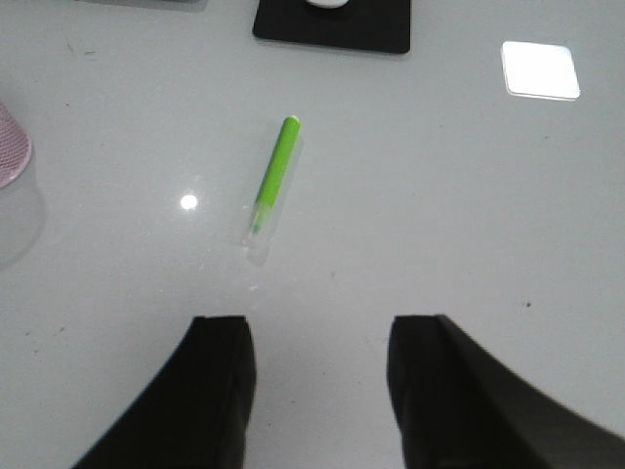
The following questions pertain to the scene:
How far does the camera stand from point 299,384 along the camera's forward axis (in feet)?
1.098

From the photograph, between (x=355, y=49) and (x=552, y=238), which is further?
(x=355, y=49)

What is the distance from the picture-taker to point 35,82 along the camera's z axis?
1.493 feet

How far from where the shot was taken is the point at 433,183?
0.419 meters

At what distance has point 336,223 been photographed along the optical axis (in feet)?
1.303

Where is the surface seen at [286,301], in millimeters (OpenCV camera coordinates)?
(-17, 59, 362)

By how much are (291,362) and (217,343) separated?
9.93 inches

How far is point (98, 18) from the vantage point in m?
0.501

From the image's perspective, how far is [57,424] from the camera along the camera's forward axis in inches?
12.48

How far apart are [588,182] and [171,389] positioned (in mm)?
438

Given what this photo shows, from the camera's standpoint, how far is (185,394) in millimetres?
85

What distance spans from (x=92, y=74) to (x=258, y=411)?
34.8 centimetres

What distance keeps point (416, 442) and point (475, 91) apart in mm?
446

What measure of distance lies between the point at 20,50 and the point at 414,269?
0.430 meters

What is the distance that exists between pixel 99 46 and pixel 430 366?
49.5 centimetres

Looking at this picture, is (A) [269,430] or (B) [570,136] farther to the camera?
(B) [570,136]

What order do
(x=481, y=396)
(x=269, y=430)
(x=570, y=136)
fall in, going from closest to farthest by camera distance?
1. (x=481, y=396)
2. (x=269, y=430)
3. (x=570, y=136)

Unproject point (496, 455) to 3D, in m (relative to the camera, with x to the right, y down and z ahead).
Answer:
(0.028, 0.035, 0.073)

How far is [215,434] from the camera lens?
7.5 centimetres

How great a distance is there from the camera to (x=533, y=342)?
1.165 feet

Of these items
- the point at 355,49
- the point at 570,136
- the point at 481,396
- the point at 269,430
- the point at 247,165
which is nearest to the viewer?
the point at 481,396

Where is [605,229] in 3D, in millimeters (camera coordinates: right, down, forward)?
(246, 5, 403)
